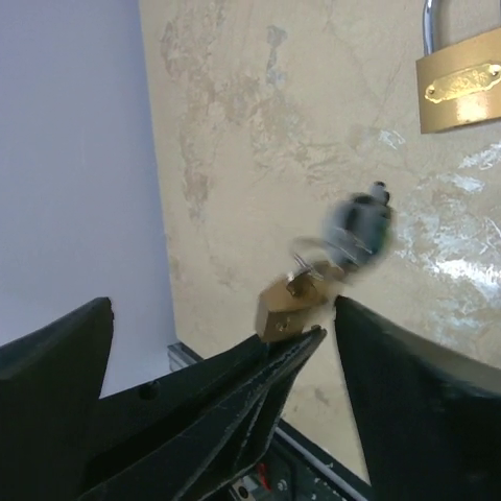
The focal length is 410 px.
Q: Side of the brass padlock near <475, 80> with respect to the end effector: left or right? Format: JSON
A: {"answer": "right"}
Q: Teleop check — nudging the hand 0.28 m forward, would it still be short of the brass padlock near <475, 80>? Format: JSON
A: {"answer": false}
